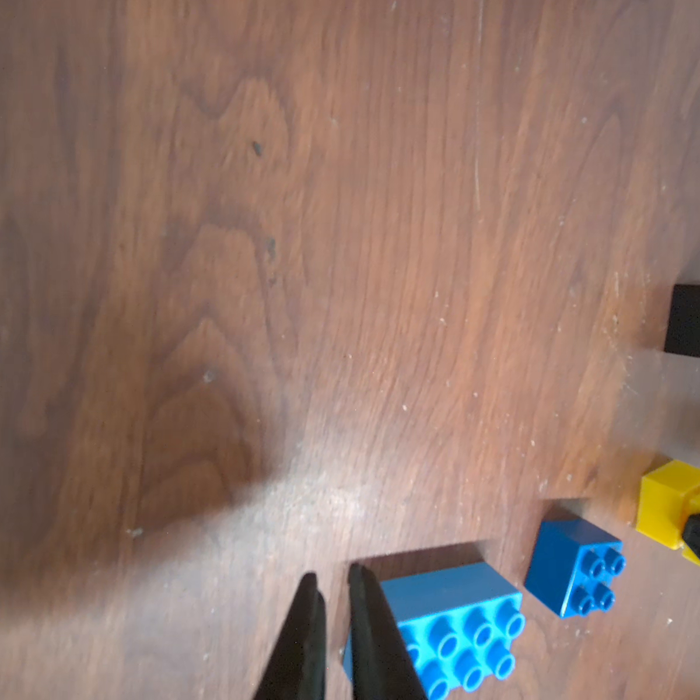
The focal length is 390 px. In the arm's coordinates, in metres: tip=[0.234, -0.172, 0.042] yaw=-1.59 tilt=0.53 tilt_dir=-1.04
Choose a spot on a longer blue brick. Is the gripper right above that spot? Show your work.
Longer blue brick: pixel (450, 619)
Going straight down, the gripper lands at: (301, 509)
Gap right in the picture: about 0.047 m
Gap up in the picture: about -0.042 m
Picture right, in the arm's axes = (cos(yaw), sin(yaw)) = (cos(-1.59), sin(-1.59)) = (-0.019, -1.000)
Picture up, in the arm's axes = (-sin(yaw), cos(yaw)) = (1.000, -0.019)
Move = gap right * picture right + gap up * picture up = 0.047 * (-0.019, -1.000) + (-0.042) * (1.000, -0.019) = (-0.043, -0.046) m
Target = tip + move = (0.234, -0.172) + (-0.043, -0.046) = (0.191, -0.218) m
Distance to move = sqrt((-0.043)^2 + (-0.046)^2) = 0.063 m
Lined up (within 0.02 m)? 0.063 >= 0.02, so no
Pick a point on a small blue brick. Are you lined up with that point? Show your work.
Small blue brick: pixel (575, 570)
Going straight down, the gripper lands at: (301, 509)
Gap right in the picture: about 0.112 m
Gap up in the picture: about -0.047 m
Picture right, in the arm's axes = (cos(yaw), sin(yaw)) = (cos(-1.59), sin(-1.59)) = (-0.019, -1.000)
Picture up, in the arm's axes = (-sin(yaw), cos(yaw)) = (1.000, -0.019)
Move = gap right * picture right + gap up * picture up = 0.112 * (-0.019, -1.000) + (-0.047) * (1.000, -0.019) = (-0.049, -0.111) m
Target = tip + move = (0.234, -0.172) + (-0.049, -0.111) = (0.185, -0.283) m
Distance to move = sqrt((-0.049)^2 + (-0.111)^2) = 0.121 m
Lined up (within 0.02 m)? 0.121 >= 0.02, so no
